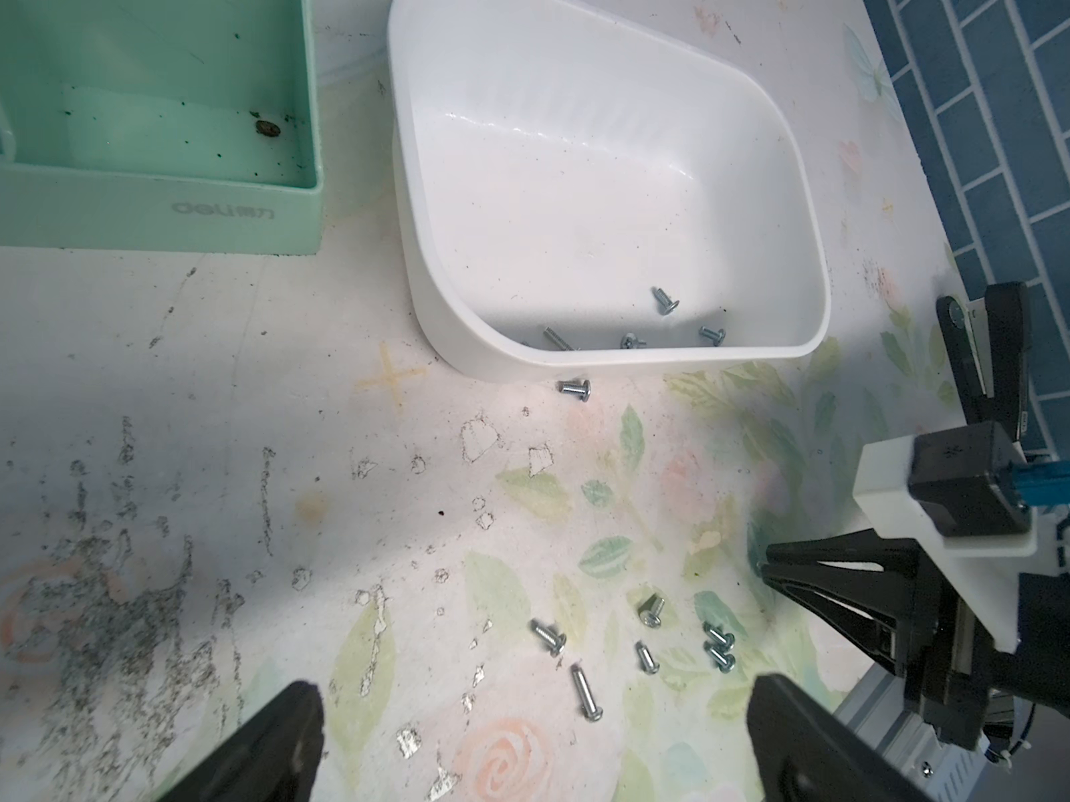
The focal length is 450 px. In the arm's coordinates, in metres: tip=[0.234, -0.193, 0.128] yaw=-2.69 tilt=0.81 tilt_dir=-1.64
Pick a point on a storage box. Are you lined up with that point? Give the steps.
Storage box: at (570, 193)
Where the gripper would land if lowered vertically: (414, 602)
Error right in the picture ≈ 0.080 m
Error up in the picture ≈ 0.215 m
Picture right, in the arm's axes = (cos(yaw), sin(yaw)) = (cos(-2.69), sin(-2.69)) = (-0.900, -0.436)
Picture up, in the arm's axes = (-sin(yaw), cos(yaw)) = (0.436, -0.900)
Move = error right × picture right + error up × picture up = 0.080 × (-0.900, -0.436) + 0.215 × (0.436, -0.900) = (0.022, -0.228) m
New position = tip + move = (0.234, -0.193) + (0.022, -0.228) = (0.256, -0.421) m
Length of the move = √(0.022² + (-0.228)²) = 0.229 m
Lined up (within 0.02 m)? 0.229 ≥ 0.02, so no
